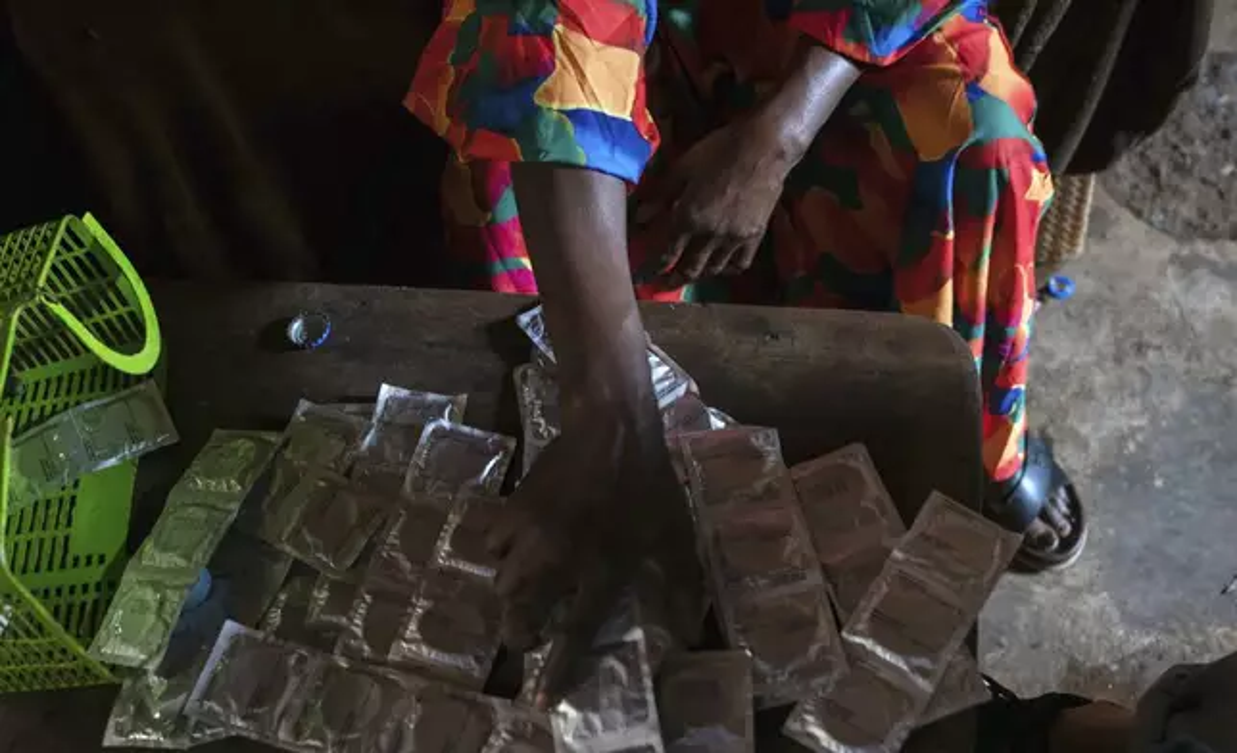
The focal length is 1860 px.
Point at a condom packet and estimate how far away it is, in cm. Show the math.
Pixel: (763, 563)
Opposite edges: (721, 431), (805, 696)
Apparent size = √((805 - 721)² + (696 - 431)²) = 278 px
Actual size ≈ 16.8 cm
Distance from the camera = focal length · actual size / apparent size = 1860 · 16.8 / 278 = 112.4 cm
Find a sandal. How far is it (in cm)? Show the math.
Pixel: (1042, 511)
Opposite edges: (1028, 437), (1053, 569)
Apparent size = √((1053 - 1028)² + (569 - 437)²) = 134 px
Actual size ≈ 11.8 cm
Distance from the camera = focal length · actual size / apparent size = 1860 · 11.8 / 134 = 163.8 cm
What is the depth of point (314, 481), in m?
1.184
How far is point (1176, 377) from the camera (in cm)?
175.4
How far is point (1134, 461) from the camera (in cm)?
169.7
